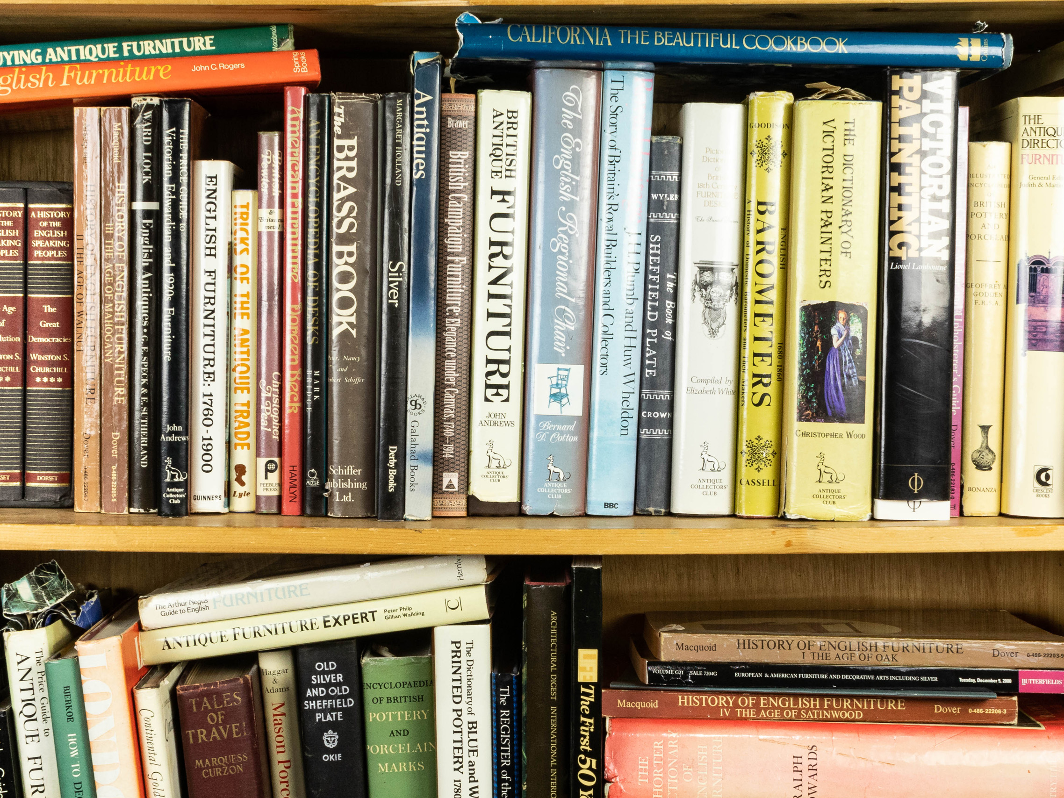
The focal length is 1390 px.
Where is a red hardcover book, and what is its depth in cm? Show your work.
Position in the image: (294, 297)
Edges: (294, 86), (294, 513)
Apparent size = 513 - 86 = 427 px
True size: about 26.8 cm
Depth = focal length * true size / apparent size = 1390 * 26.8 / 427 = 87.2 cm
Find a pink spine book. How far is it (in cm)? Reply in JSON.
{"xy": [865, 769], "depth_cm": 89.8}
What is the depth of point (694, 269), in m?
0.880
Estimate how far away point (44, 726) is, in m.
0.887
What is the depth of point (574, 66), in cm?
86.3
